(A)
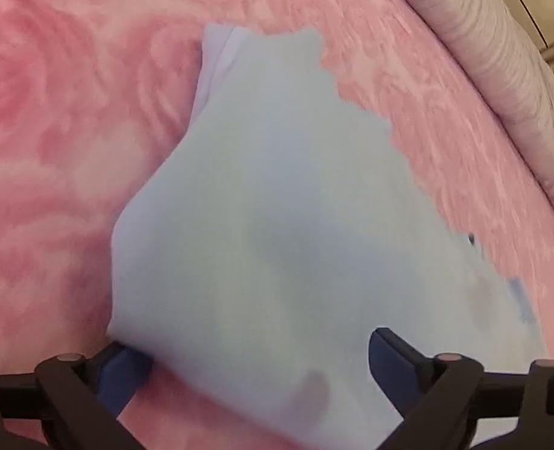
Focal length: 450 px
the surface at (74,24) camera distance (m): 0.179
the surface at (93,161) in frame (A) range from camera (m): 0.162
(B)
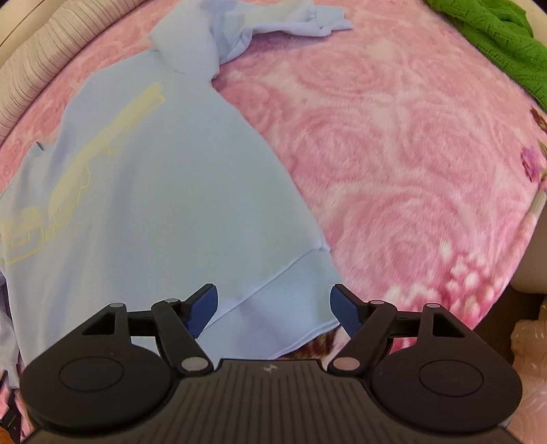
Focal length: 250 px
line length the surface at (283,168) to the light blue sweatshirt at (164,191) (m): 0.132
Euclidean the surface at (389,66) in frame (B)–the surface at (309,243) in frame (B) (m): 0.276
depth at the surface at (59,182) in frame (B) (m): 0.293
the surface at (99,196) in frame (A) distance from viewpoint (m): 0.158
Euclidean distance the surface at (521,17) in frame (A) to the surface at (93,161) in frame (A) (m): 2.336
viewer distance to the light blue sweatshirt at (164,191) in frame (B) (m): 0.260
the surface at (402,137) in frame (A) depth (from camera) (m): 0.427
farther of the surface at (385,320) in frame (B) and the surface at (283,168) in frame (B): surface at (283,168) in frame (B)
